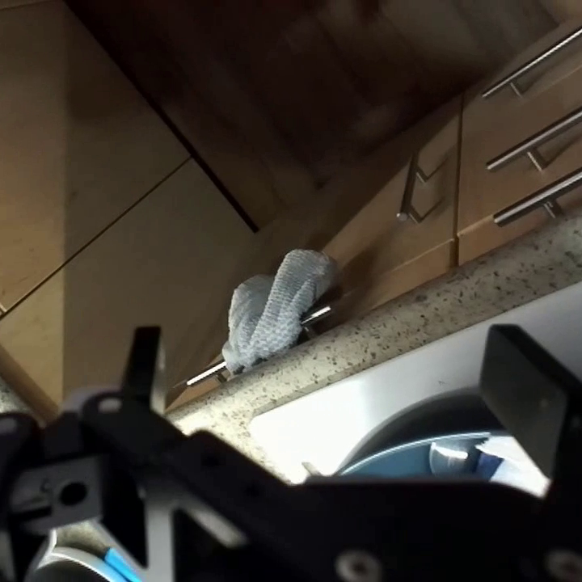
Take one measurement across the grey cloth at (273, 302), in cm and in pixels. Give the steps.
Physical size: about 16.0 cm
Endpoints: (230, 371), (307, 249)
Size in pixels = sqrt((307 - 230)^2 + (371 - 249)^2) = 144 px
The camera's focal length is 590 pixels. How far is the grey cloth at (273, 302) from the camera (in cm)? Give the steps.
Depth = focal length * physical size / size in pixels = 590 * 16.0 / 144 = 65.6 cm
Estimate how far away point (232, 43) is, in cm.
119.4
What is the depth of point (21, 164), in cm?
90.5
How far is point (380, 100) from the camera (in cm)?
116.1
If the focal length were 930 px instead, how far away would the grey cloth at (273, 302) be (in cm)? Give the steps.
Depth = focal length * physical size / size in pixels = 930 * 16.0 / 144 = 103.3 cm
